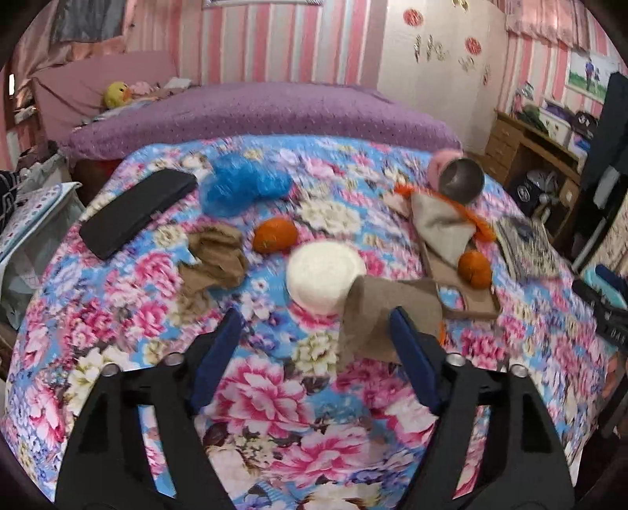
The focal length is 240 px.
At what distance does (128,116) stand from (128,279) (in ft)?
4.19

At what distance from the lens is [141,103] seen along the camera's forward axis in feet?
3.69

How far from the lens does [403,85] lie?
1.82 metres

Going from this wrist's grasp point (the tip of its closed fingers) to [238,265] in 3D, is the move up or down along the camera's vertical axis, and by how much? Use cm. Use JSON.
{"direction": "up", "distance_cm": 2.4}

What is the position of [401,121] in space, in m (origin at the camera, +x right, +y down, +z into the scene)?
(0.363, -0.531, 0.860)

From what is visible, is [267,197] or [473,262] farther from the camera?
[267,197]

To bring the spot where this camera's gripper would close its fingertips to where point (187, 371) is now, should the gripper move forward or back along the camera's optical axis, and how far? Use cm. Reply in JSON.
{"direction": "back", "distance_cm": 6.7}

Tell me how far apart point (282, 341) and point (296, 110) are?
90.1cm

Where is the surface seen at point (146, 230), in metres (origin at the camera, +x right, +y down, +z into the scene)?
(-0.169, -0.020, 0.202)

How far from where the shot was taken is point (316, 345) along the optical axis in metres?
0.14

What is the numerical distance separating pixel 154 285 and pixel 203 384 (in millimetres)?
132

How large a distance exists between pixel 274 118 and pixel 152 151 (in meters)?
0.58

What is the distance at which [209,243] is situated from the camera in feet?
0.52

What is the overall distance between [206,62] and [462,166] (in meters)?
2.96

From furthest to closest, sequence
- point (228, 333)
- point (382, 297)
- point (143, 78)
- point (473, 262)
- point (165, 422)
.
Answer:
point (143, 78), point (473, 262), point (382, 297), point (228, 333), point (165, 422)

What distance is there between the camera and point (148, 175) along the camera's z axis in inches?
10.01

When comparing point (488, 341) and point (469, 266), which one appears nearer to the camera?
point (488, 341)

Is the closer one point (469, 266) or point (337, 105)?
point (469, 266)

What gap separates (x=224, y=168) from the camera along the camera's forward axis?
0.661ft

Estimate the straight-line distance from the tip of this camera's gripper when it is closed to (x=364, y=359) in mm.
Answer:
47

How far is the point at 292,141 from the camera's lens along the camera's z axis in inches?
14.52

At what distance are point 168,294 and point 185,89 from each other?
240.8 cm

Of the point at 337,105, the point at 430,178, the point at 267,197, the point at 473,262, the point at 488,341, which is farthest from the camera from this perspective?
the point at 337,105

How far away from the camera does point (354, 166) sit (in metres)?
0.33

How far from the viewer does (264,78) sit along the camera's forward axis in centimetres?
219.1

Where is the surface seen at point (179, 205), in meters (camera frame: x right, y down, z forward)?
(-0.148, -0.049, 0.237)

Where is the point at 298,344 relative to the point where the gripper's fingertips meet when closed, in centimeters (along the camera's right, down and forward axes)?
(-0.9, 2.5, 1.4)
